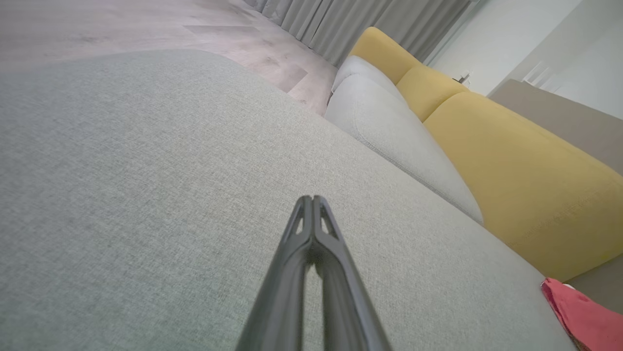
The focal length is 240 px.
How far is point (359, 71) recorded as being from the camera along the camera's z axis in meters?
1.652

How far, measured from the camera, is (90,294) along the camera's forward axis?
113 millimetres

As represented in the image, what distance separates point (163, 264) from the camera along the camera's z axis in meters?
0.138

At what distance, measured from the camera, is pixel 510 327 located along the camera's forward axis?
0.274 m

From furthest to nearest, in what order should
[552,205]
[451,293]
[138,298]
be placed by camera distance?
[552,205] > [451,293] > [138,298]

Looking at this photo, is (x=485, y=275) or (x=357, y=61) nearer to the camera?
(x=485, y=275)

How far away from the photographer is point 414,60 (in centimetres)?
252.0

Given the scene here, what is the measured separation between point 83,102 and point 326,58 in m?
3.698

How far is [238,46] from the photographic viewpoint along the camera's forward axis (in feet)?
5.488

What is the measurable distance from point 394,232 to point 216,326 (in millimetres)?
211

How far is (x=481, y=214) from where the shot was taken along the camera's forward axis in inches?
30.40

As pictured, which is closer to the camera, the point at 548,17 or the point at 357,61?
the point at 548,17

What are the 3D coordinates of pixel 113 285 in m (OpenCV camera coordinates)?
(-0.104, 0.053, 0.120)

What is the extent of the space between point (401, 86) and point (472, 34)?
0.909 m

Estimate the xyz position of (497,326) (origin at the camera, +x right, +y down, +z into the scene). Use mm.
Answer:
(214, 163, 261)

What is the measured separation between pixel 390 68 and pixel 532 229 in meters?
2.358

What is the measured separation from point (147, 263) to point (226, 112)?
187 millimetres

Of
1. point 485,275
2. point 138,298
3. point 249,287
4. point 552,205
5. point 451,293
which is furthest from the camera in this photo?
point 552,205

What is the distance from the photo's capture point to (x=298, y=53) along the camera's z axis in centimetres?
260.4

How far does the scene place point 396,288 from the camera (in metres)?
0.219

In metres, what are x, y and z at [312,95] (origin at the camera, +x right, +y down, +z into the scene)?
(0.005, -0.690, 1.813)

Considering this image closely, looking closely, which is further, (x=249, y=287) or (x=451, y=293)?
(x=451, y=293)

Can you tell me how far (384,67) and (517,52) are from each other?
1220 millimetres
